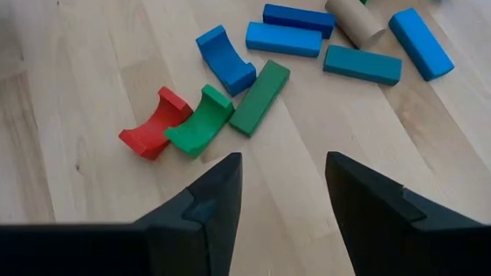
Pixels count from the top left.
For a viewer looking at a mirror reflection of this photo, which item sits on the right-hand side, the plain wood cylinder @ (363, 30) or the green block @ (270, 83)?
A. the green block
B. the plain wood cylinder

A

Using only one horizontal arrow key, which one, left or right, walks a crosshair from the green block @ (270, 83) onto the plain wood cylinder @ (363, 30)?
A. right
B. left

A

